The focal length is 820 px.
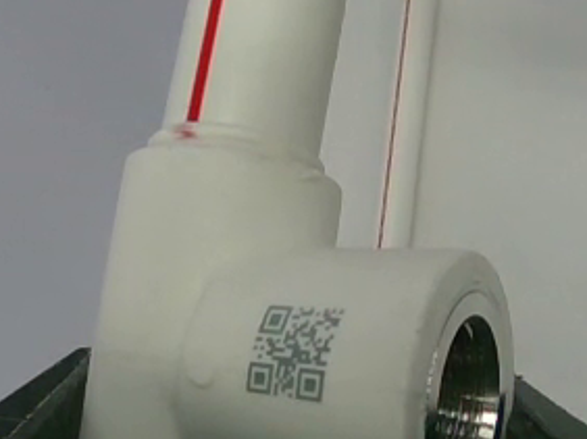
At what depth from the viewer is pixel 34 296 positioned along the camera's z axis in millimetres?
568

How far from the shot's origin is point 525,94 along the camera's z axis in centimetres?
52.2

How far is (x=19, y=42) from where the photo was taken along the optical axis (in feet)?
1.639

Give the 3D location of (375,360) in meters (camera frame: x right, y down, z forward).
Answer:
(0.009, 0.015, 0.088)

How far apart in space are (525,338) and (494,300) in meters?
0.393

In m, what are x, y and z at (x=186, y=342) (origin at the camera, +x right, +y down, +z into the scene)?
(-0.014, 0.016, 0.102)

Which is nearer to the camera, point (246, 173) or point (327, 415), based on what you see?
point (327, 415)

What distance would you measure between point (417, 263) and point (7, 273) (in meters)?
0.496

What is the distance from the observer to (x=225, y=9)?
119 millimetres

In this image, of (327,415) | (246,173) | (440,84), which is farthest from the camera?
(440,84)

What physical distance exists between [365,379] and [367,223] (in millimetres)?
482

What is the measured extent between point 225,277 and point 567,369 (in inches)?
15.62

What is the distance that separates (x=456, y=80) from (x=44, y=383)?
472 mm

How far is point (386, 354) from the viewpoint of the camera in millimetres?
88

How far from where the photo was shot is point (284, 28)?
11.9 cm

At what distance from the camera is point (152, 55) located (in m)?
0.569

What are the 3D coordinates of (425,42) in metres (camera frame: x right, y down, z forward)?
(0.090, -0.120, 0.564)

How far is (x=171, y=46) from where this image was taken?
1.891 feet

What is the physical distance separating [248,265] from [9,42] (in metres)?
0.437

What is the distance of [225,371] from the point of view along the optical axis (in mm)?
96

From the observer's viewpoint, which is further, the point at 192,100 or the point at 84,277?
the point at 84,277

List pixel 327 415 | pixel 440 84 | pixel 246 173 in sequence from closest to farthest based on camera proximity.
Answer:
pixel 327 415 < pixel 246 173 < pixel 440 84

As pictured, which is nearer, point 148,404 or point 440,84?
point 148,404
